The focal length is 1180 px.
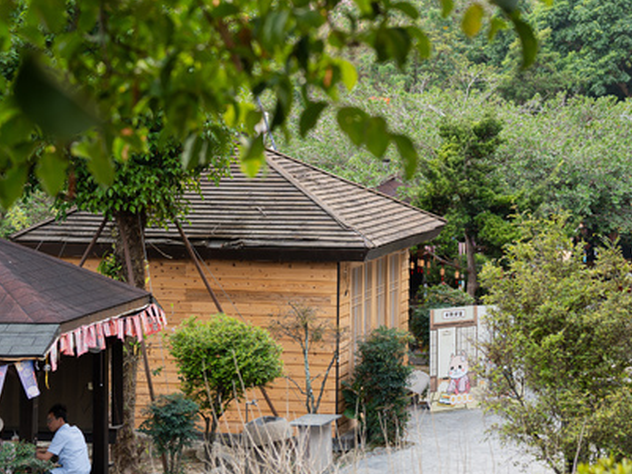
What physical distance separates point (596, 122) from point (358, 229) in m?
11.4

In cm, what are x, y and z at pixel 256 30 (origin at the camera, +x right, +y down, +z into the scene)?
(-12, -42, 241)

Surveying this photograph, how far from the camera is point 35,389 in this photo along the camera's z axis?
34.2ft

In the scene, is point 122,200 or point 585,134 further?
point 585,134

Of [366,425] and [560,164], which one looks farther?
[560,164]

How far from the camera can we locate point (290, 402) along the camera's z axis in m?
14.7

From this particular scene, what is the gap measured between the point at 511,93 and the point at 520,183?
691 inches

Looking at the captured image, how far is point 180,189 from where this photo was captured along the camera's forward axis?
12769mm

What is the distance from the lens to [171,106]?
2.61 metres

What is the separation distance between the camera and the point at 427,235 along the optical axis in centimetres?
1676

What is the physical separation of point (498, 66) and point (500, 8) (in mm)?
35730

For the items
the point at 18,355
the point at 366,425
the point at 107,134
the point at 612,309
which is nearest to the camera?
the point at 107,134

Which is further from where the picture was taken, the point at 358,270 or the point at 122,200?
the point at 358,270

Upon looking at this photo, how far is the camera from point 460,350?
1645 centimetres

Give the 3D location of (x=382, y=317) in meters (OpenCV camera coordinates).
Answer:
(0.94, 1.13, 16.76)

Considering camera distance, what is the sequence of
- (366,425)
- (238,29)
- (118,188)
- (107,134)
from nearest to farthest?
(107,134) → (238,29) → (118,188) → (366,425)

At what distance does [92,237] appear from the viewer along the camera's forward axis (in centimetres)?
1496

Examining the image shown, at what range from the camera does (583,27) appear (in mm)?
41358

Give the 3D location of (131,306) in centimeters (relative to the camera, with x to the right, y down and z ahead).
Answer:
(-176, 66, 1173)

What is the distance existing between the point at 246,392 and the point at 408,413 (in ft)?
6.83

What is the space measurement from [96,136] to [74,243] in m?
13.3

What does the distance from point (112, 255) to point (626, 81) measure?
31130mm

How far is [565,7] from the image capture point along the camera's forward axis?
4191 centimetres
